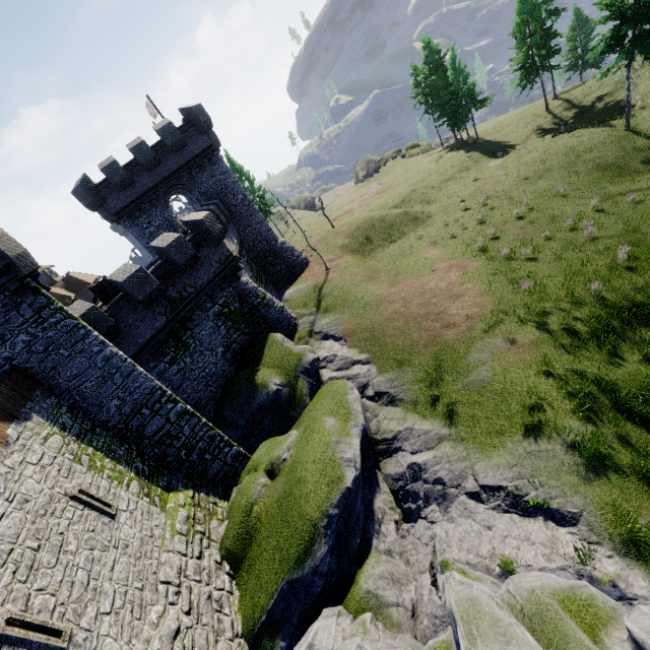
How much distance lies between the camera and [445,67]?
143 feet

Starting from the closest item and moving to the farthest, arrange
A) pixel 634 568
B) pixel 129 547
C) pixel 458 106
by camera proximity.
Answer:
1. pixel 634 568
2. pixel 129 547
3. pixel 458 106

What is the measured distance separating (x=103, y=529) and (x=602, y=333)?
62.5 feet

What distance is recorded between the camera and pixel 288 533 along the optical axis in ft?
35.7

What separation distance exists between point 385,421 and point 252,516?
7.15 meters

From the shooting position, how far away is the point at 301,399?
18.6 m

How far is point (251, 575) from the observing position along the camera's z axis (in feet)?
36.4

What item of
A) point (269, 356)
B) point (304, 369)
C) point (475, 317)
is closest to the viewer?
point (475, 317)

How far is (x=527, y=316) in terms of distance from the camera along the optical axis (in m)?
14.9

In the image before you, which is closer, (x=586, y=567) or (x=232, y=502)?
(x=586, y=567)

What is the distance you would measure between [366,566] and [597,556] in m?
6.40

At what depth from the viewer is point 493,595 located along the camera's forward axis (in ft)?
20.1

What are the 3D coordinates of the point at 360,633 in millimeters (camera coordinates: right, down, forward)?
(934, 8217, 8664)

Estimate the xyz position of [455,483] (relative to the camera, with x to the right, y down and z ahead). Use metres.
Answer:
(4.61, 5.62, 11.49)

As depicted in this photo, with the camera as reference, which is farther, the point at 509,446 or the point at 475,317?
the point at 475,317

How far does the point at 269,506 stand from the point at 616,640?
10539 millimetres

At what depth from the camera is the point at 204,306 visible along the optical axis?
20859 millimetres

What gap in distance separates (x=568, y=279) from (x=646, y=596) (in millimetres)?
14290

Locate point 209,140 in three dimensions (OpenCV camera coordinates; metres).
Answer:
(-9.37, -14.98, 26.41)

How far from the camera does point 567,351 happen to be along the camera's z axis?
12.9 m

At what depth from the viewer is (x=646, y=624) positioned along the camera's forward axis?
3.86 meters

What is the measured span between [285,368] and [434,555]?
1204 centimetres

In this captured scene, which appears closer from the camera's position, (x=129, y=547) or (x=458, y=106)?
(x=129, y=547)
